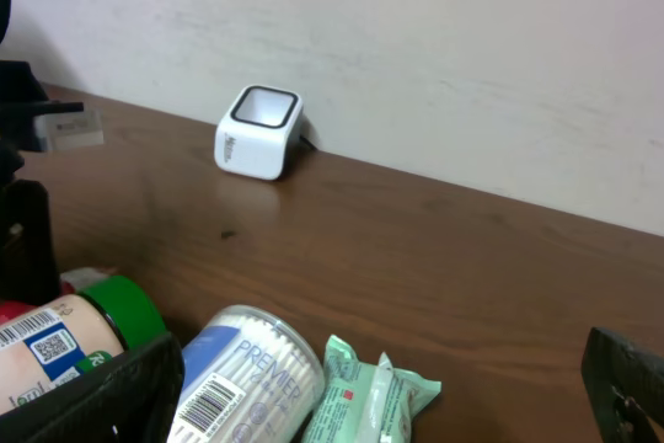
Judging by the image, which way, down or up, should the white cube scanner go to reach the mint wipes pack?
Down.
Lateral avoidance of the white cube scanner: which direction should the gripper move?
Right.
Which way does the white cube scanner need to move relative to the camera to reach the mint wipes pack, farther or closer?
Closer.
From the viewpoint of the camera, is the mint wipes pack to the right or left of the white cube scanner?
Right.
